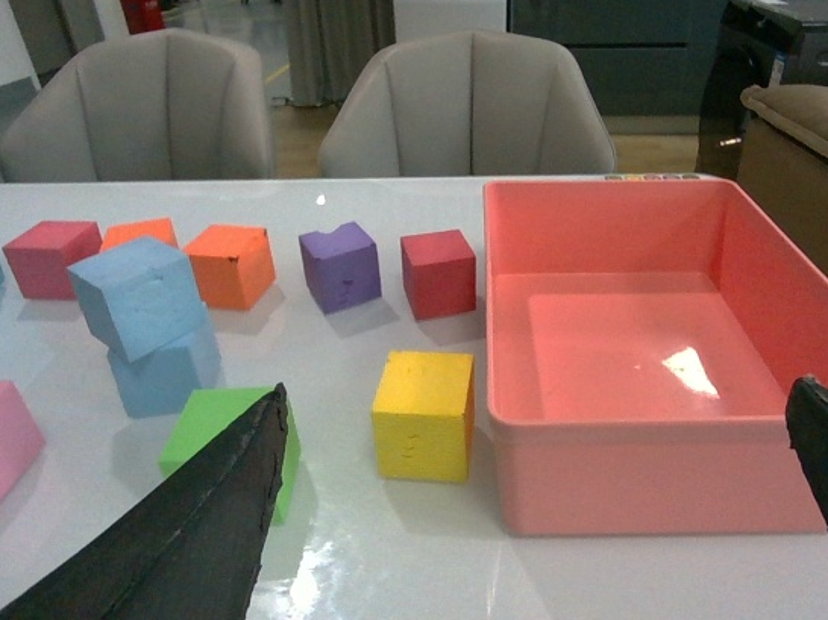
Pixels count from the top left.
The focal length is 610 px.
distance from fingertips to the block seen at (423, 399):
29.6 centimetres
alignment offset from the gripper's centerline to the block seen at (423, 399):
3.4 centimetres left; 19.9 centimetres down
